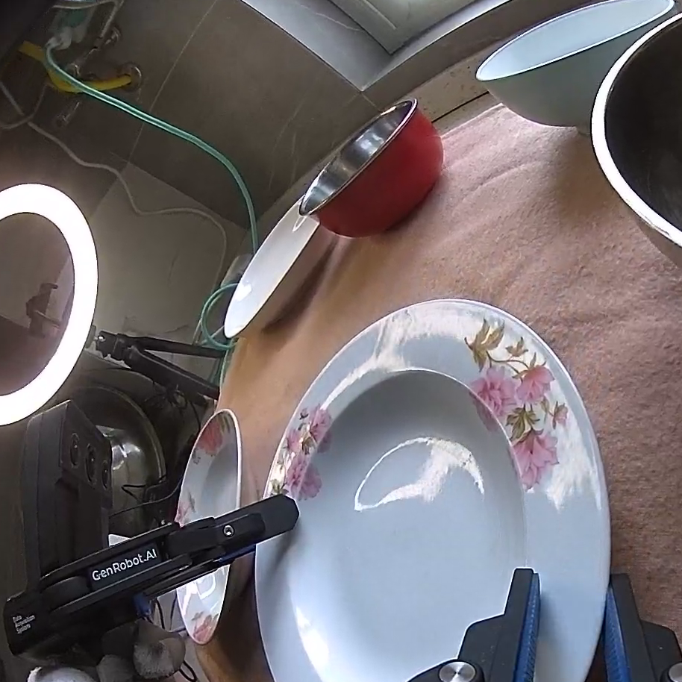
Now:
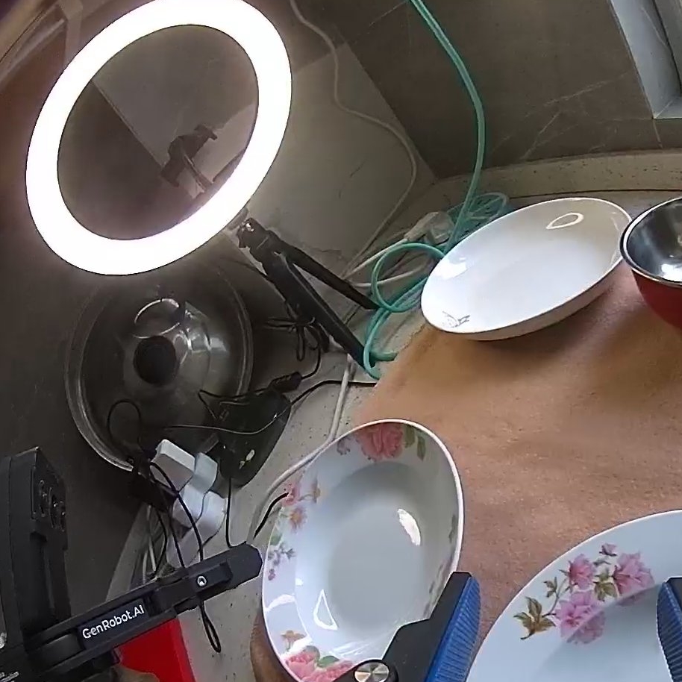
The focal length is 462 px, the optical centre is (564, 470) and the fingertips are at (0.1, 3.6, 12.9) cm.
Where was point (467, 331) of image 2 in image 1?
[246, 326]
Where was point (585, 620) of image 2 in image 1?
[303, 476]
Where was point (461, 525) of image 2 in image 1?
[242, 464]
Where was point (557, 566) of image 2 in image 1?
[282, 446]
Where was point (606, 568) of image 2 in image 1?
[304, 427]
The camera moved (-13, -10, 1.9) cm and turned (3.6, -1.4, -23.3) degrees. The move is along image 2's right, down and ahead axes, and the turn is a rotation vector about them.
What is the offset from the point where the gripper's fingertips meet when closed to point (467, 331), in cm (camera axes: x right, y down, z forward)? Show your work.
Same point in image 1: (246, 326)
Lens distortion: too large to triangulate
Estimated depth ≈ 30.0 cm
Right of the camera ≈ -6.6 cm
Down from the camera ≈ -9.5 cm
From the fingertips = (right, down, depth) - fingertips = (-6.6, -9.5, 30.0) - (0.1, 3.6, 12.9) = (-6.7, -13.1, 17.1) cm
Between the fingers? no
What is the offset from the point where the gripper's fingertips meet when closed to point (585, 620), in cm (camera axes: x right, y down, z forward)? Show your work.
Same point in image 1: (303, 476)
Lens distortion: too large to triangulate
Estimated depth ≈ 19.4 cm
Right of the camera ≈ 0.9 cm
Down from the camera ≈ 6.5 cm
From the fingertips = (right, down, depth) - fingertips = (0.9, 6.5, 19.4) - (0.1, 3.6, 12.9) = (0.8, 2.9, 6.5) cm
Between the fingers? no
